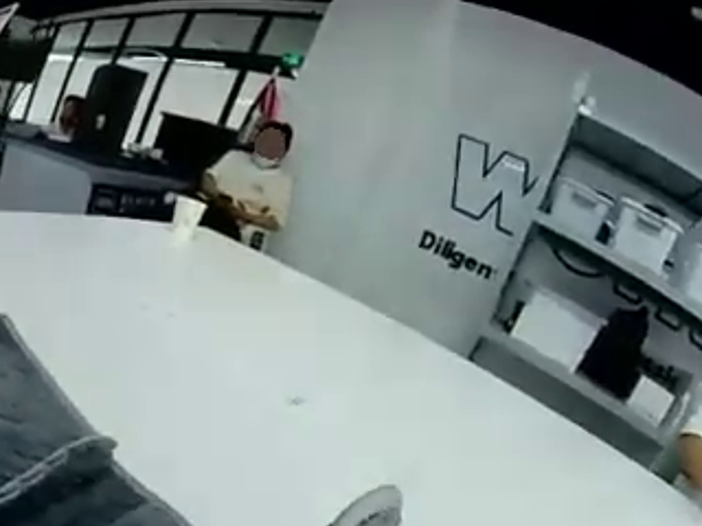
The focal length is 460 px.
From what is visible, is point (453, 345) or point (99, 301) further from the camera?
point (453, 345)

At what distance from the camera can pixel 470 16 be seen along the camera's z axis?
2.669 m

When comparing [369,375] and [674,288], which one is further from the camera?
[674,288]

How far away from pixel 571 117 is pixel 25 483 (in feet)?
7.178

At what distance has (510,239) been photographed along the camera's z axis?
2564mm

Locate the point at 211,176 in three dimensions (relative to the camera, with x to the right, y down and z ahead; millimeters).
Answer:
(-740, -498, 2439)

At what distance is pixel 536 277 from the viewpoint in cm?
246.9

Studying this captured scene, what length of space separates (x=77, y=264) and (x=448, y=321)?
2.326 metres

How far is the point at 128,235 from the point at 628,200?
1.888 m

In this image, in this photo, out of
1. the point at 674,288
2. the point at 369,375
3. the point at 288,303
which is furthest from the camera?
the point at 674,288

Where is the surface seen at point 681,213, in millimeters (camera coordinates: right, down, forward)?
(1816, -396, 2102)

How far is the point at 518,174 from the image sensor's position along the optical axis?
2.561 m

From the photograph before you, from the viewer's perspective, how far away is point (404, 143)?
107.59 inches

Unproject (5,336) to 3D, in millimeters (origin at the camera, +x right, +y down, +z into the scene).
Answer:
(-287, 45, 307)

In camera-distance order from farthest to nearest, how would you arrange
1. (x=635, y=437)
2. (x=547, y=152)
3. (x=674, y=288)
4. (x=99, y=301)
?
(x=547, y=152), (x=635, y=437), (x=674, y=288), (x=99, y=301)

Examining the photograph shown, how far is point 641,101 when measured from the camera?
226.7 centimetres

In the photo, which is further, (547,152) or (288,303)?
(547,152)

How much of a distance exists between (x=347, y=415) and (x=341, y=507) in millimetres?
164

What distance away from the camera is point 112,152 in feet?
8.495

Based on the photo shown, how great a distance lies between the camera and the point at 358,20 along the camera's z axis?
9.032 feet

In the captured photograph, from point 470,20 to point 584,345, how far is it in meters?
2.089

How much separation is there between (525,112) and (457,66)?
50.4cm

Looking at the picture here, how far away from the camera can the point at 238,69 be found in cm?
387.3
